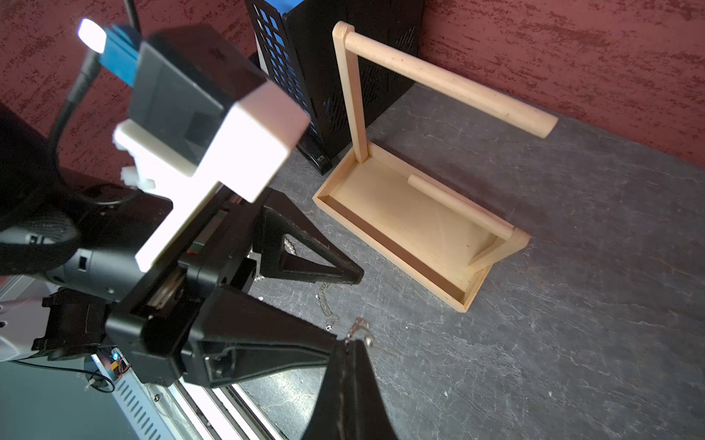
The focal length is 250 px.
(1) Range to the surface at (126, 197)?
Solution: ~13.1 cm.
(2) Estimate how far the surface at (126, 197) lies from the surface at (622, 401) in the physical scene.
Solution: ~57.6 cm.
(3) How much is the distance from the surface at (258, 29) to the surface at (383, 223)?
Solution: ~33.5 cm.
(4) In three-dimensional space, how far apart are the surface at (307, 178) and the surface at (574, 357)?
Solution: ~50.7 cm.
